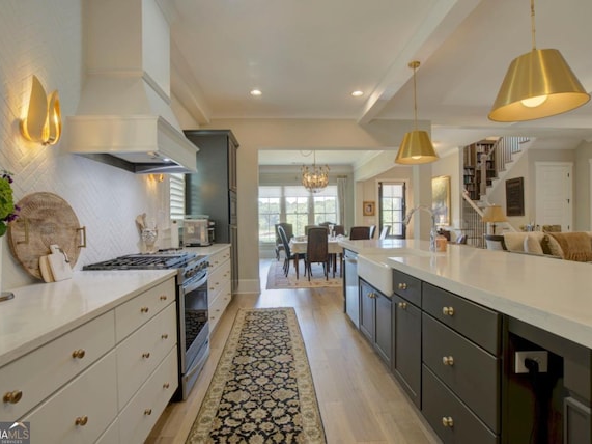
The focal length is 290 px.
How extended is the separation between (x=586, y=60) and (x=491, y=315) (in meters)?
4.00

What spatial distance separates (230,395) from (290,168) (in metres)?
7.68

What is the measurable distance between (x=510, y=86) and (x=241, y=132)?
3951mm

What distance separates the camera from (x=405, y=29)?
267cm

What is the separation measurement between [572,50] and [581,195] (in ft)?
18.1

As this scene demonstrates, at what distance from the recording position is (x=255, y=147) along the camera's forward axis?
4885 millimetres

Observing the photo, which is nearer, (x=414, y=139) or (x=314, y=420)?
(x=314, y=420)

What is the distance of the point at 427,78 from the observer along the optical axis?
3590 mm

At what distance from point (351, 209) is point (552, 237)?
5.52 meters

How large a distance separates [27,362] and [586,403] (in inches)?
59.1

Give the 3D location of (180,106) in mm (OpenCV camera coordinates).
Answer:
(-1531, -1540, 3909)

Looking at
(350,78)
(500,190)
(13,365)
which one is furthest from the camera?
(500,190)

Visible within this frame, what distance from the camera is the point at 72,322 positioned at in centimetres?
95

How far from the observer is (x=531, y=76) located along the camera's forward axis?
1.54 m

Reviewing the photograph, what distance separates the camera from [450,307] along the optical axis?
1.38 m

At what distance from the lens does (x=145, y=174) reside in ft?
8.93

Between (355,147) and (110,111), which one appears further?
(355,147)

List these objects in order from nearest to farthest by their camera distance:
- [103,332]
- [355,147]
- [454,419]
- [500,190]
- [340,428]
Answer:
1. [103,332]
2. [454,419]
3. [340,428]
4. [355,147]
5. [500,190]

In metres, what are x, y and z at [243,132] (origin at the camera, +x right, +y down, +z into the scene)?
(-0.88, -1.49, 4.88)

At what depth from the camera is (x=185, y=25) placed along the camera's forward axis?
8.48 feet

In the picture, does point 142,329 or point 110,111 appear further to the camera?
point 110,111

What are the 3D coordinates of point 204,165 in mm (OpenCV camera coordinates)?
(-1265, -785, 4076)

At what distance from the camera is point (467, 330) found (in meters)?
1.27
